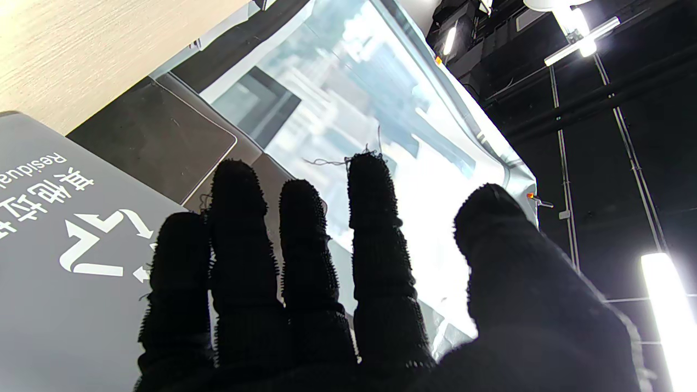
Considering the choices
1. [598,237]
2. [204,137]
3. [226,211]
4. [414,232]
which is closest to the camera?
[226,211]

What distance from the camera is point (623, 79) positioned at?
257.8 centimetres

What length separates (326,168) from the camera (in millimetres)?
650

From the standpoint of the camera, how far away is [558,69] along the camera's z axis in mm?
3340

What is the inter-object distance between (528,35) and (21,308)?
4988 millimetres

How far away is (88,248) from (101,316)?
0.052 m

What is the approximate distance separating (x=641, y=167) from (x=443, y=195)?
7.199 feet

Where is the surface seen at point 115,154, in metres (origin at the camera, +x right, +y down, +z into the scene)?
(-0.339, -0.061, 0.423)

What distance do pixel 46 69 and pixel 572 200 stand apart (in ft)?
9.533

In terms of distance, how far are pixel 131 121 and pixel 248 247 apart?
19.67 inches

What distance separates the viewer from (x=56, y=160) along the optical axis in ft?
0.763

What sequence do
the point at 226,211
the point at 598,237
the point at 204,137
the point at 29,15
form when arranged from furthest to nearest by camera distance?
the point at 598,237, the point at 204,137, the point at 29,15, the point at 226,211

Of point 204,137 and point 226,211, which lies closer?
point 226,211

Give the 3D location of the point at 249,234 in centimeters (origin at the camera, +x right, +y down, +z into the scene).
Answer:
(-2.9, 1.2, 8.7)

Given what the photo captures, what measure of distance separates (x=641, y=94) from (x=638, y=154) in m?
0.645

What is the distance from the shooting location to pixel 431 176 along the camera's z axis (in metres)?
0.888

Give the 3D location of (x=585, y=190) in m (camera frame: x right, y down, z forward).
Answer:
(1.809, -0.041, 2.335)

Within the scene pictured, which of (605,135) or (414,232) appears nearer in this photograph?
(414,232)

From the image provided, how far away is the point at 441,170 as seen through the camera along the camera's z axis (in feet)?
3.038

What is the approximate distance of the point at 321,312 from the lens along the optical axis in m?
0.096

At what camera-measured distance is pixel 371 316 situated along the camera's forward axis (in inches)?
3.70

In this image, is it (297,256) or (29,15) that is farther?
(29,15)

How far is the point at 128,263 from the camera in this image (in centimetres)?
21.4
